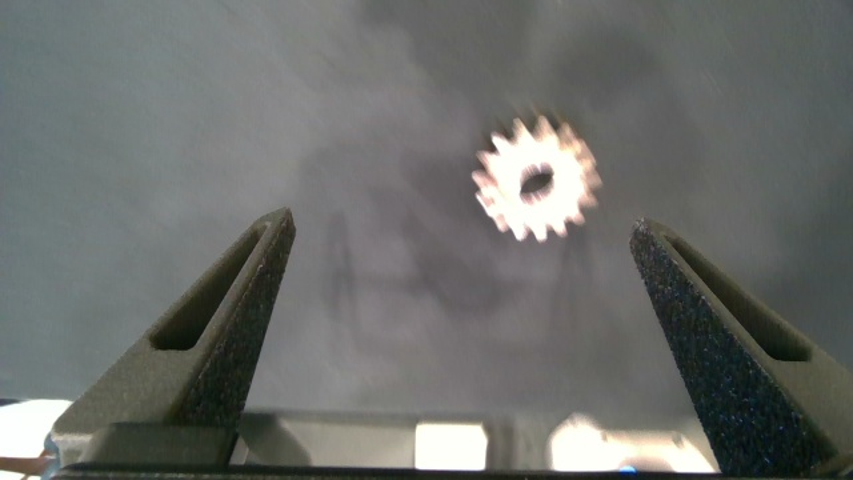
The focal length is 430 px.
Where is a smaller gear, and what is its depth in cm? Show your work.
Position in the image: (537, 180)
Edges: (487, 213), (585, 147)
Apparent size = sqrt((585 - 487)^2 + (213 - 147)^2) = 118 px
Real size: about 4.1 cm
Depth = focal length * real size / apparent size = 430 * 4.1 / 118 = 14.9 cm
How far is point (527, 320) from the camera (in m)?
0.218
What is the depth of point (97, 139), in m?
0.178
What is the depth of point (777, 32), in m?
0.145
